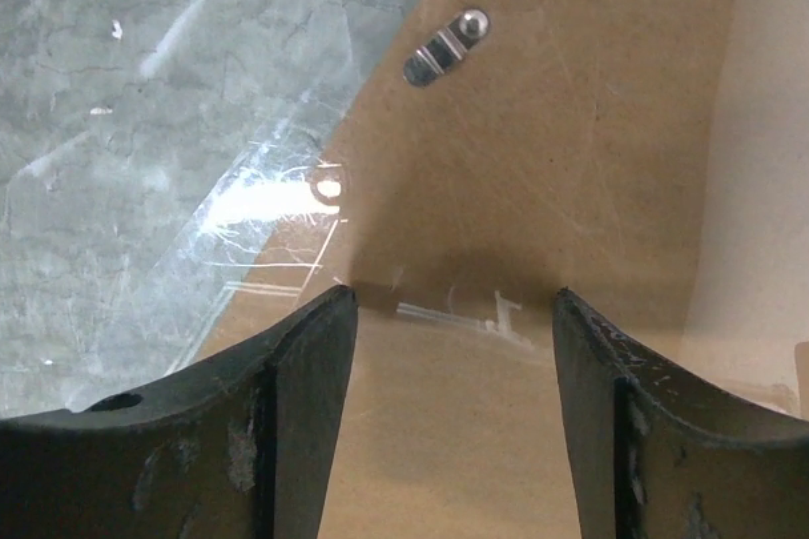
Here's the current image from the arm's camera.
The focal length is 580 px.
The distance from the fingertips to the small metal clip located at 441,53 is 6.0 centimetres.
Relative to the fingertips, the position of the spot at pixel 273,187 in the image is higher.
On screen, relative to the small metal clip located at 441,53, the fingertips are lower.
